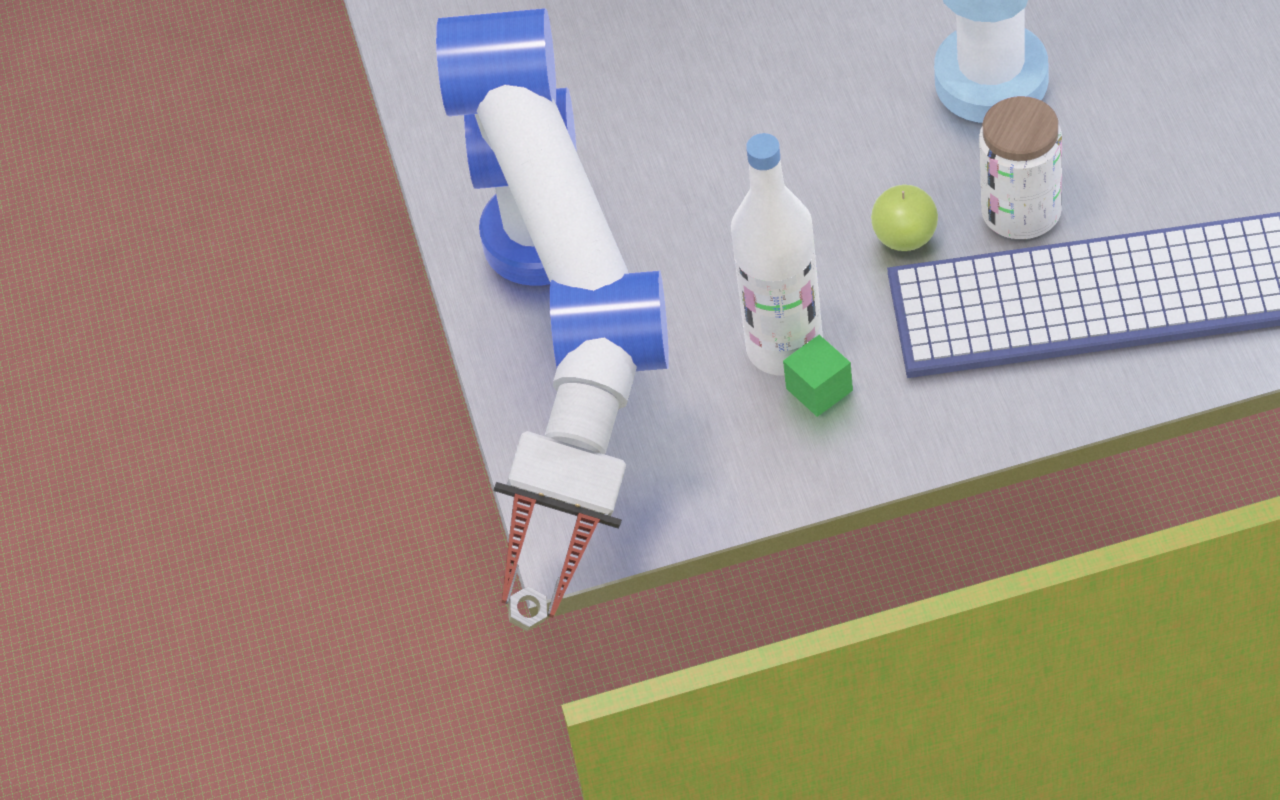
Tell me the distance from the viewpoint to the nut at pixel 533,597. Answer: 2.86 metres from the camera.
what depth is the bottle at pixel 774,262 at Answer: Its depth is about 3.01 metres.
Depth check: which is nearer the camera, the point at 58,727 or the point at 1007,87? Answer: The point at 1007,87 is nearer the lens.
Compare the depth of the point at 157,514 and the cube at pixel 818,375. Which is farther? Answer: The point at 157,514.
Need depth of the keyboard at pixel 1088,295 from the camera. Answer: It's 3.15 metres away.
